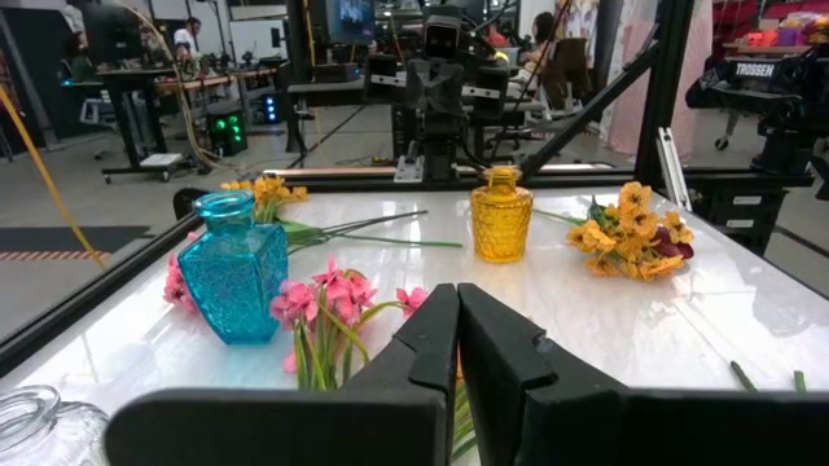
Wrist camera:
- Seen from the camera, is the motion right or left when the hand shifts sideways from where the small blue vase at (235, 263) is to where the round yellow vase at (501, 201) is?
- Right.
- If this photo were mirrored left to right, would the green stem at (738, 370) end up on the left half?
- Yes.
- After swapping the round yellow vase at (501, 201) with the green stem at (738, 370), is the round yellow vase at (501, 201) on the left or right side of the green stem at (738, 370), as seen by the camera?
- Right.
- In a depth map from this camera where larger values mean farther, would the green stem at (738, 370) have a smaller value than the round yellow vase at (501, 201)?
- Yes.
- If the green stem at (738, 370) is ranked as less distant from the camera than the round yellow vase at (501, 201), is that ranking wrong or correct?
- Correct.
